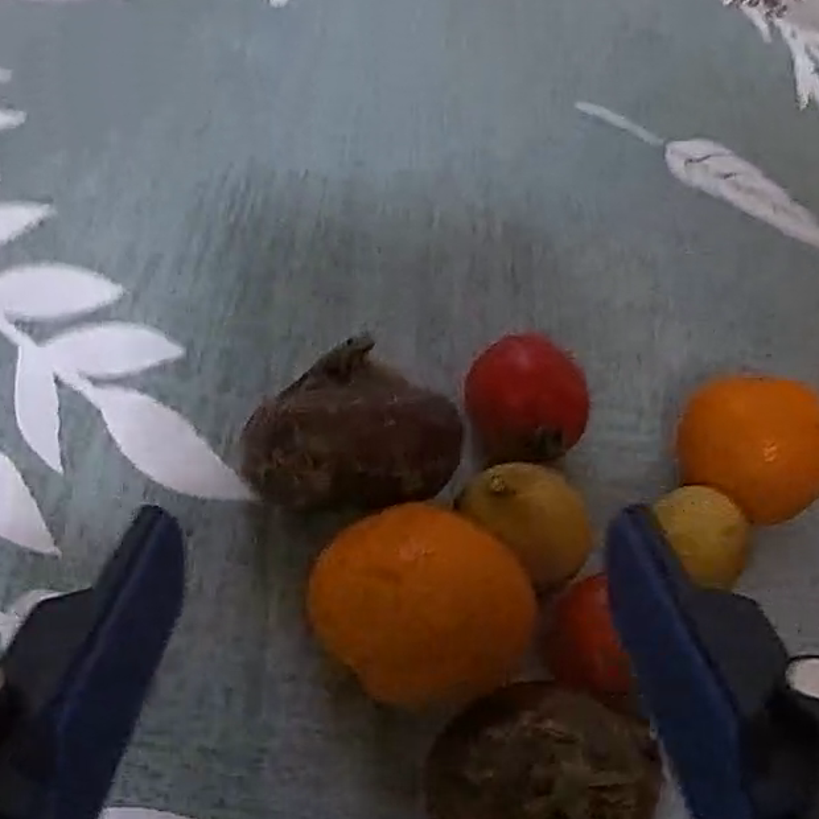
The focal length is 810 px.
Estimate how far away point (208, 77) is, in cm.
26.9
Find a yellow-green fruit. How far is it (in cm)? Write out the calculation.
Location: (531, 509)
Edge pixels: (486, 469), (582, 566)
Span in the image = √((582 - 486)² + (566 - 469)²) = 136 px
Real span ≈ 2.7 cm
Distance from the camera = focal length × real span / span in the image = 810 × 2.7 / 136 = 16.1 cm
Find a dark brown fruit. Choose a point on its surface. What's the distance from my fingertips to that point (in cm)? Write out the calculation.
Where the fingertips would meet: at (386, 527), depth ≈ 13.1 cm
Dark brown fruit: at (348, 437), depth ≈ 14.2 cm
Forward = object depth - fingertip depth = 14.2 - 13.1 = 1.1 cm
Right of the fingertips ≈ -0.7 cm
Down from the fingertips ≈ -1.3 cm
Distance = √(forward² + right² + down²) = √(1.1² + (-0.7)² + (-1.3)²) = 1.8 cm
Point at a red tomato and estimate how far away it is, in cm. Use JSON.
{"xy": [525, 395], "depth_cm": 17.4}
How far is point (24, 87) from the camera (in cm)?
24.7
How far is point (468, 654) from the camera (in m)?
0.123
